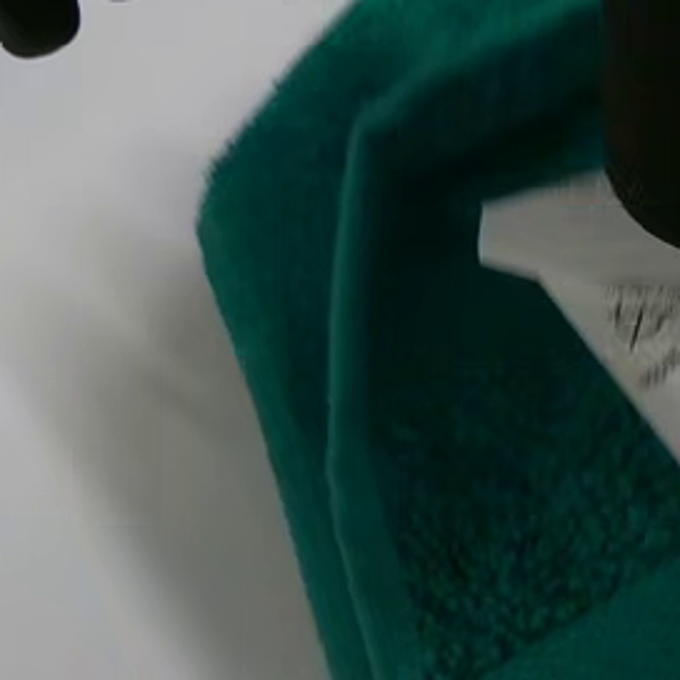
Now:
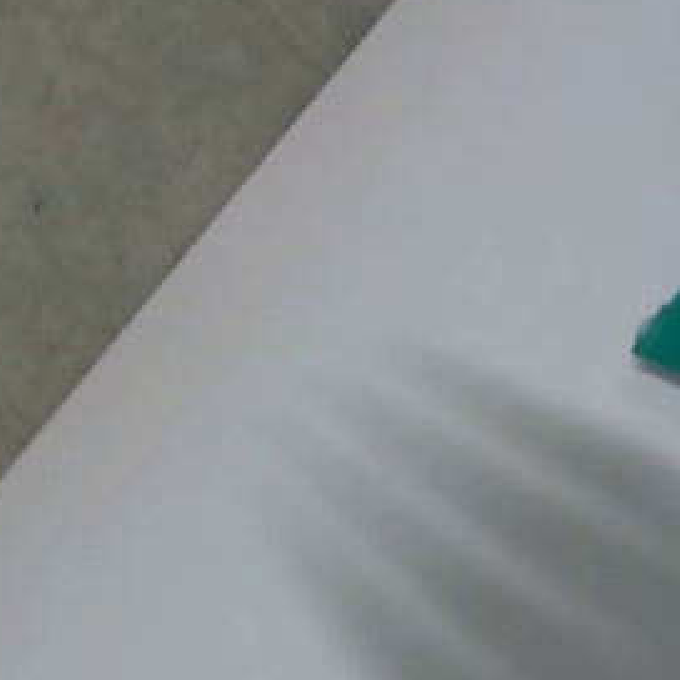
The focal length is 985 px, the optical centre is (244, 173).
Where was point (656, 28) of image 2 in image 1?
out of view
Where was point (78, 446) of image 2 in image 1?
out of view
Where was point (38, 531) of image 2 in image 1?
out of view
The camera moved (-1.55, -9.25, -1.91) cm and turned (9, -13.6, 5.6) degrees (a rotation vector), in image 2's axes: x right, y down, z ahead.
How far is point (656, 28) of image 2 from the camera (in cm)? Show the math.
In image 1: out of view, so can't triangulate
Depth by eye ≈ 41.5 cm
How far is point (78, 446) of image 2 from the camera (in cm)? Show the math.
In image 1: out of view, so can't triangulate
Depth by eye ≈ 58.7 cm
